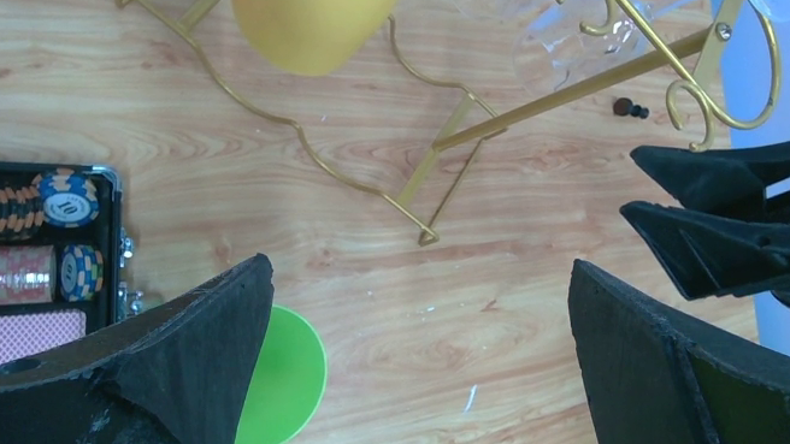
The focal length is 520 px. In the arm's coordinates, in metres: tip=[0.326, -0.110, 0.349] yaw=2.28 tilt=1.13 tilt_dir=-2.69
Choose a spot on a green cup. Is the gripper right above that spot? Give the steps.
Green cup: at (290, 372)
Spot straight below the gripper: (231, 287)
Error right in the picture ≈ 0.019 m
Error up in the picture ≈ -0.055 m
Picture right, in the arm's axes = (cos(yaw), sin(yaw)) = (cos(2.28), sin(2.28)) = (-0.651, 0.759)
Picture up, in the arm's axes = (-sin(yaw), cos(yaw)) = (-0.759, -0.651)
Move = error right · picture right + error up · picture up = 0.019 · (-0.651, 0.759) + (-0.055) · (-0.759, -0.651) = (0.029, 0.050) m
Target = tip + move = (0.326, -0.110) + (0.029, 0.050) = (0.355, -0.060) m
Length of the move = √(0.029² + 0.050²) = 0.058 m
Lined up (within 0.02 m)? 0.058 ≥ 0.02, so no
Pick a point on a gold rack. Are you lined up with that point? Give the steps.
Gold rack: at (705, 43)
Spot straight below the gripper: (231, 287)
Error right in the picture ≈ 0.161 m
Error up in the picture ≈ 0.114 m
Picture right, in the arm's axes = (cos(yaw), sin(yaw)) = (cos(2.28), sin(2.28)) = (-0.651, 0.759)
Picture up, in the arm's axes = (-sin(yaw), cos(yaw)) = (-0.759, -0.651)
Move = error right · picture right + error up · picture up = 0.161 · (-0.651, 0.759) + 0.114 · (-0.759, -0.651) = (-0.191, 0.048) m
Target = tip + move = (0.326, -0.110) + (-0.191, 0.048) = (0.135, -0.062) m
Length of the move = √((-0.191)² + 0.048²) = 0.197 m
Lined up (within 0.02 m)? 0.197 ≥ 0.02, so no
